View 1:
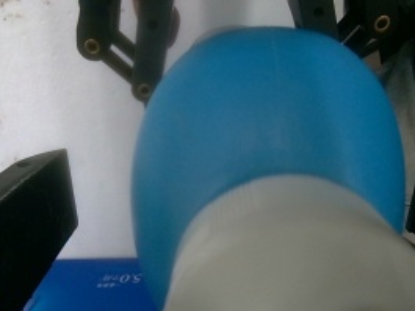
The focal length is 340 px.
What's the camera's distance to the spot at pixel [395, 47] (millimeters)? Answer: 427 mm
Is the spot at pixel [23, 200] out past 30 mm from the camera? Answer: Yes
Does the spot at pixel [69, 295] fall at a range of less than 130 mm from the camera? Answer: No
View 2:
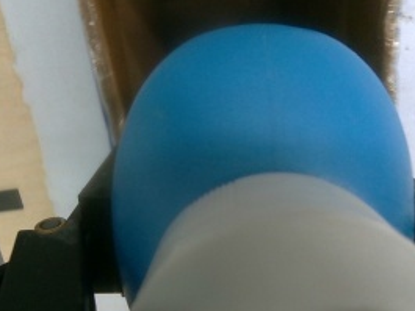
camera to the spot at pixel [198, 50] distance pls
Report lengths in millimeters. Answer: 88 mm
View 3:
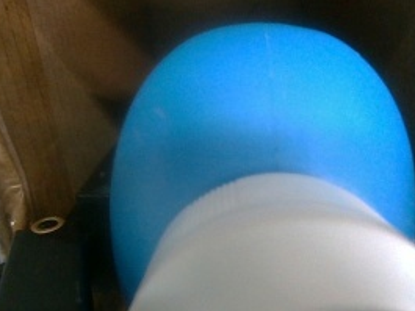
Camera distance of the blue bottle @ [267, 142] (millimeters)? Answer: 74 mm
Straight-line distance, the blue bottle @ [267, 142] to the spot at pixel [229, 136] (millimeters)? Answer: 8 mm
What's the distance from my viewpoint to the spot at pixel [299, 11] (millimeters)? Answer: 196 mm
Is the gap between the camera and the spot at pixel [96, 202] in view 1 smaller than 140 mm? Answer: No
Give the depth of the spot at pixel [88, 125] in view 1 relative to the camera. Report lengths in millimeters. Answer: 262 mm
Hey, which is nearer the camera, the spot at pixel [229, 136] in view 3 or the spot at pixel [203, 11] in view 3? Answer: The spot at pixel [229, 136] in view 3
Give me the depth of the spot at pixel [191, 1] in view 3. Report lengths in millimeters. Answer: 195 mm
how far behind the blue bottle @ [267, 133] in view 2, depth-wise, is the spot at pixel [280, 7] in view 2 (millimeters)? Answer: 170 mm
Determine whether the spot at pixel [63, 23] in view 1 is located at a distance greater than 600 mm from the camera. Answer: No
